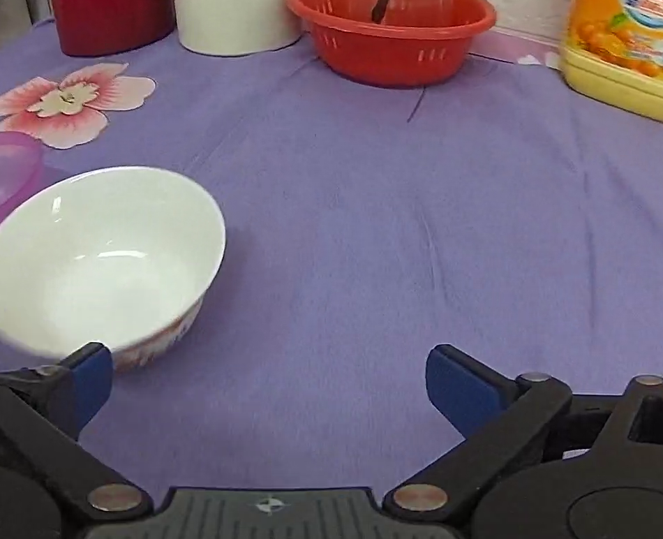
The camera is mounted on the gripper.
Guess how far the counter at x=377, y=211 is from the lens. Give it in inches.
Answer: It's roughly 11.9 inches from the lens.
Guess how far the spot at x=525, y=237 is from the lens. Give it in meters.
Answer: It's about 0.290 meters away.
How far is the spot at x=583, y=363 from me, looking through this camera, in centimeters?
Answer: Looks like 23.0 centimeters.
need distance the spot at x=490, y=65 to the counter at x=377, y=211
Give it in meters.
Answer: Just about 0.253 meters.
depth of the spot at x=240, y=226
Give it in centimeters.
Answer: The spot at x=240, y=226 sits about 29.0 centimeters away.
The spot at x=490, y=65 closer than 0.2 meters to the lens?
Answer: nope
